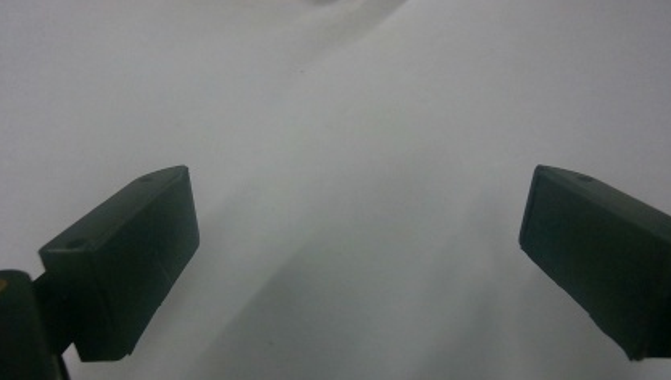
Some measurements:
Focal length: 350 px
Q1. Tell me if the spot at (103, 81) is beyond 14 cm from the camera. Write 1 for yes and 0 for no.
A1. 1

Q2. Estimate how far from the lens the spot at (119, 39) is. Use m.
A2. Around 0.199 m

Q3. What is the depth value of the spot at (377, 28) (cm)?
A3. Around 18.5 cm

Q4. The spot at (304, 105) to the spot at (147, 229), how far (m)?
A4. Around 0.102 m

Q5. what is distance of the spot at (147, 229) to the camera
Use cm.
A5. Around 7.2 cm

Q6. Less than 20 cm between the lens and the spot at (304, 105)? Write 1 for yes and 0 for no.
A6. 1

